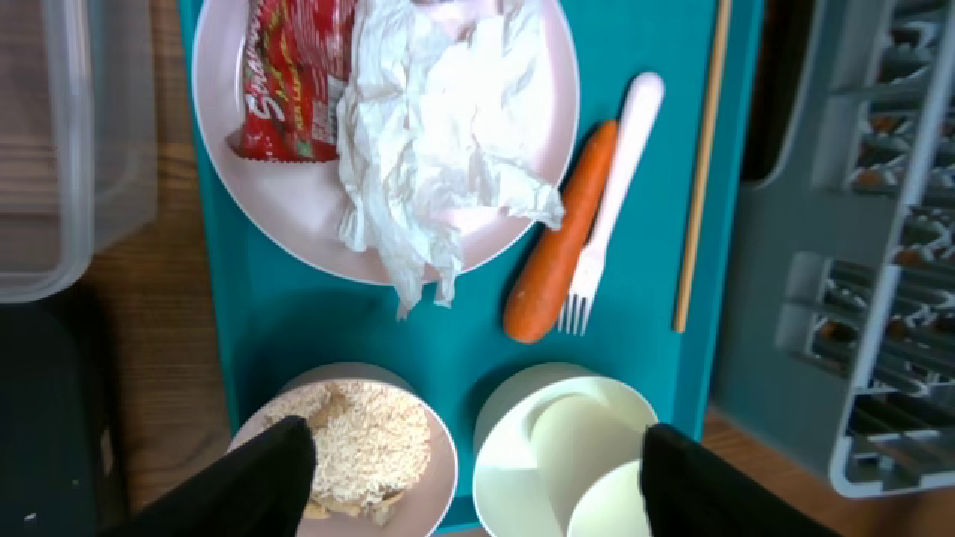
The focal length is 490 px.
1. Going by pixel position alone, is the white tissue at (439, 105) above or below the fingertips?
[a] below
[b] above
[b] above
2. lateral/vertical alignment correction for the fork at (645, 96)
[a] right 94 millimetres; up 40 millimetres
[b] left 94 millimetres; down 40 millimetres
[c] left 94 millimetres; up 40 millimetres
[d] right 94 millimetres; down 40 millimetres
[a] right 94 millimetres; up 40 millimetres
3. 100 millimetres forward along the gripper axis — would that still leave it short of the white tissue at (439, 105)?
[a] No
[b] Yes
[b] Yes
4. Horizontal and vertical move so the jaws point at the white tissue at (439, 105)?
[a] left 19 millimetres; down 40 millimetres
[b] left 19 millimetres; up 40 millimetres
[b] left 19 millimetres; up 40 millimetres
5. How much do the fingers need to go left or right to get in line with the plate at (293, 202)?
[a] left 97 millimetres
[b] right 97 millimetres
[a] left 97 millimetres
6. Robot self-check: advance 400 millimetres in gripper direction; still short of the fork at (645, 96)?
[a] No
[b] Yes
[a] No
